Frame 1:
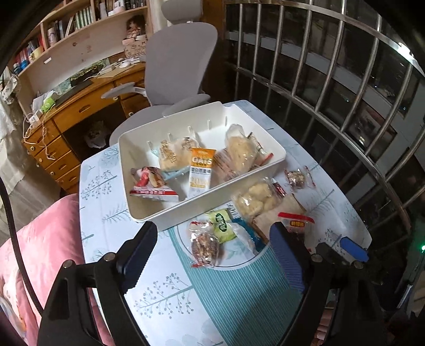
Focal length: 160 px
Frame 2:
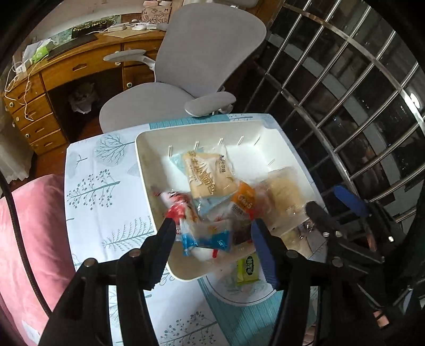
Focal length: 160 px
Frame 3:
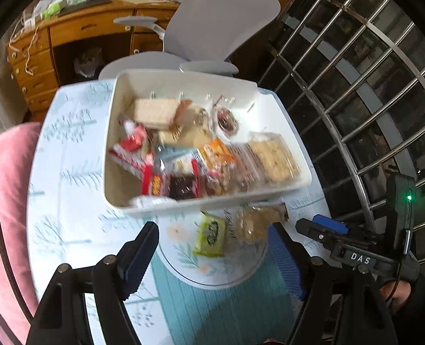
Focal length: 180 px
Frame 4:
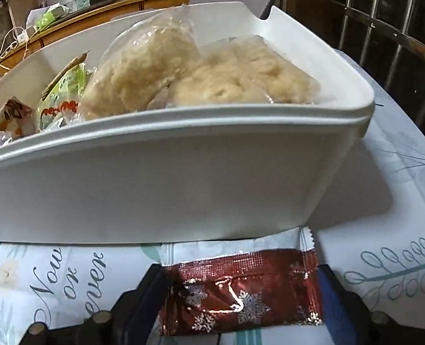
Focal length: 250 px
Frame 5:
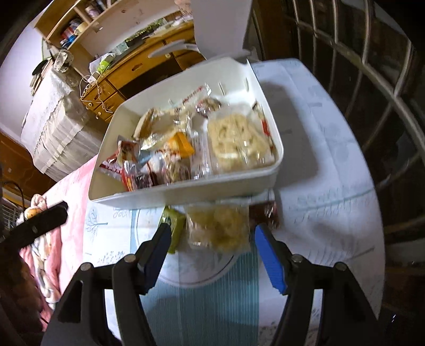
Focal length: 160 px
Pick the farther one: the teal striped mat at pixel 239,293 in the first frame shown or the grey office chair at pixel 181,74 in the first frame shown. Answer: The grey office chair
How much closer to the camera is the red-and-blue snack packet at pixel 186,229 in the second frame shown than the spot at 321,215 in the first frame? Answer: 88 millimetres
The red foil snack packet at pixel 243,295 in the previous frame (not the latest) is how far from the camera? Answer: ~101 millimetres
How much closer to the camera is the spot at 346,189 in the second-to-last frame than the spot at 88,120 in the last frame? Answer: 901 millimetres
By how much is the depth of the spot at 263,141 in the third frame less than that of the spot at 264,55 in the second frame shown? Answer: 291 millimetres
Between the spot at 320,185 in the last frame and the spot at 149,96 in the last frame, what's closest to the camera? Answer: The spot at 320,185 in the last frame
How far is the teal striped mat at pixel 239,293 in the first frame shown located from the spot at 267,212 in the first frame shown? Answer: ~166 millimetres
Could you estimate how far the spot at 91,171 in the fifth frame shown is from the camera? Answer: ~641 millimetres
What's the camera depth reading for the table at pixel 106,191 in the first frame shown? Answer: ~366 millimetres
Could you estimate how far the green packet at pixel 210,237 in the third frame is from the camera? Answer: ~253 millimetres
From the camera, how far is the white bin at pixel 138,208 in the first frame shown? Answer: ~275 millimetres
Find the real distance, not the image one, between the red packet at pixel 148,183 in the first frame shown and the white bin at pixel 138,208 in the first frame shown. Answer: ~52 millimetres
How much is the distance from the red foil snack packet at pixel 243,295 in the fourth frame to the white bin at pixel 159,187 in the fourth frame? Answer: ~62 millimetres
